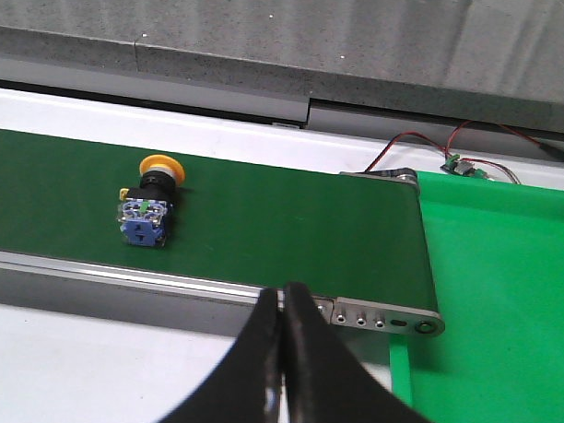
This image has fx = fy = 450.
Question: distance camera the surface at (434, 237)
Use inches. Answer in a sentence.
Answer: From where the picture was taken, the surface at (434, 237) is about 18.6 in away.

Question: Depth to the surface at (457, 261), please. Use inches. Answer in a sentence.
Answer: From the lens, the surface at (457, 261) is about 17.6 in away.

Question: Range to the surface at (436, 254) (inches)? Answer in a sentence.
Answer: In camera coordinates, the surface at (436, 254) has a depth of 17.8 in.

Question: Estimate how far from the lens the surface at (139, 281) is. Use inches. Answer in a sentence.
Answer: The z-distance from the camera to the surface at (139, 281) is 13.7 in.

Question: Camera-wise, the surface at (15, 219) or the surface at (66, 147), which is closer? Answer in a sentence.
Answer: Comparing the surface at (15, 219) and the surface at (66, 147), the smaller distance from the camera belongs to the surface at (15, 219).

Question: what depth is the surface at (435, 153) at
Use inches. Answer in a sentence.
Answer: From the lens, the surface at (435, 153) is about 22.1 in away.

